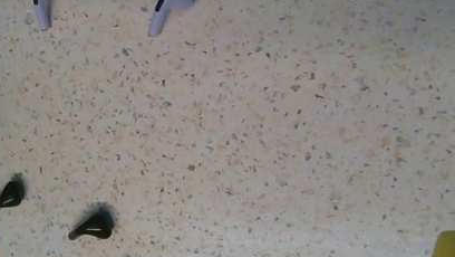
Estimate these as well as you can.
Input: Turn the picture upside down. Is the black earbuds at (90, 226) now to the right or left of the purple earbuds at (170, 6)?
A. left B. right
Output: B
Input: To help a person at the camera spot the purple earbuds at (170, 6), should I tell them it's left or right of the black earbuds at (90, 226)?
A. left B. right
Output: B
